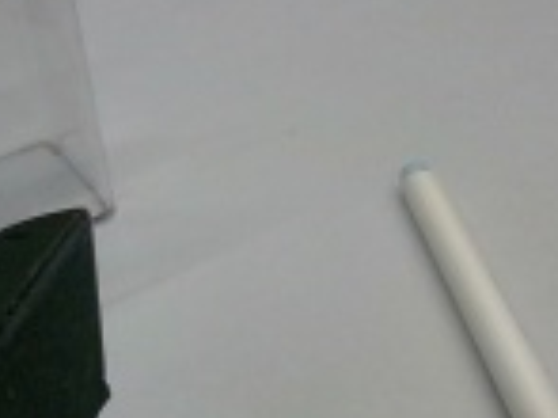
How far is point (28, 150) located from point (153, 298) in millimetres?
57

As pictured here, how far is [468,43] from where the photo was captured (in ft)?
1.211

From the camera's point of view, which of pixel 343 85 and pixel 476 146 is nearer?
pixel 476 146

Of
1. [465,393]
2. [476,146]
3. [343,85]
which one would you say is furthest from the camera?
[343,85]

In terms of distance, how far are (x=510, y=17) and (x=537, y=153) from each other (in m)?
0.115

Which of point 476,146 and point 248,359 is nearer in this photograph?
point 248,359

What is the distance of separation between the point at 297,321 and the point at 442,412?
1.99 inches

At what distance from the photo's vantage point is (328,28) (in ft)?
1.274

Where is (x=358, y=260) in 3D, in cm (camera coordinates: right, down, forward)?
(2.5, 1.6, 25.6)

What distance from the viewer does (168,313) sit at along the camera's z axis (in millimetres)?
241

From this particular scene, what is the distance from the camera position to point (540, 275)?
9.72 inches

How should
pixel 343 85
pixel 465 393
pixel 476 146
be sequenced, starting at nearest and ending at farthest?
pixel 465 393, pixel 476 146, pixel 343 85

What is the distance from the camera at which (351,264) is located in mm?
255

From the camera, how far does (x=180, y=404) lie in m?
0.212

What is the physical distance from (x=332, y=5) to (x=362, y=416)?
0.250 meters

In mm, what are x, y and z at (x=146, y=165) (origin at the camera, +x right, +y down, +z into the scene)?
(-48, -15, 304)

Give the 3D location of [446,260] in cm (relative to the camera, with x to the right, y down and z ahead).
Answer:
(4.9, 1.5, 24.3)

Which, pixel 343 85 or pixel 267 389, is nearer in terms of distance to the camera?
pixel 267 389

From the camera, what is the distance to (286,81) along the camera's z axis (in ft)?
1.145

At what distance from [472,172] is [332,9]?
14.4 centimetres

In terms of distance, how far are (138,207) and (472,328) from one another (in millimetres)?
122

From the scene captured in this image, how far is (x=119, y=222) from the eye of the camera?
0.277 meters

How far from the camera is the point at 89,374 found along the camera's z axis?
0.325 ft
